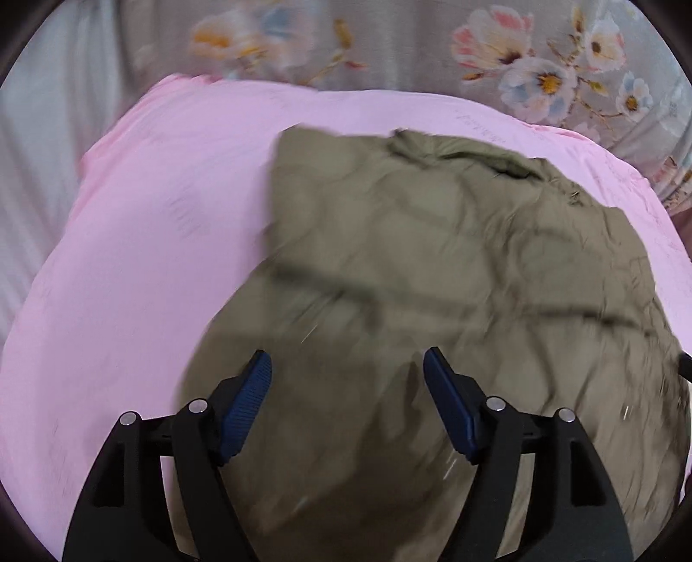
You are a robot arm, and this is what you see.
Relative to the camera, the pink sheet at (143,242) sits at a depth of 0.203 m.
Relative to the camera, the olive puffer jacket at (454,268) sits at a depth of 0.159 m.
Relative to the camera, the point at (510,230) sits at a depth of 0.180 m.
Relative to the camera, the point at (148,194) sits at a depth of 0.239 m.
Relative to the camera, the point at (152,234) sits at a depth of 0.209 m.
